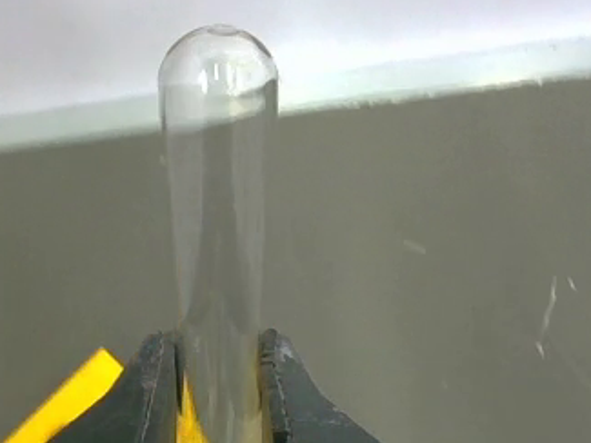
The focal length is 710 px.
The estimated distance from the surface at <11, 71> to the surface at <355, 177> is 21 cm.
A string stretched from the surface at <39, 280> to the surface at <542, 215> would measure 27 cm.
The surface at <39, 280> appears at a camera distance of 37 cm.
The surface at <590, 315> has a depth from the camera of 36 cm.
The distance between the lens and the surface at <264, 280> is 37 cm.
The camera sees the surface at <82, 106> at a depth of 43 cm.
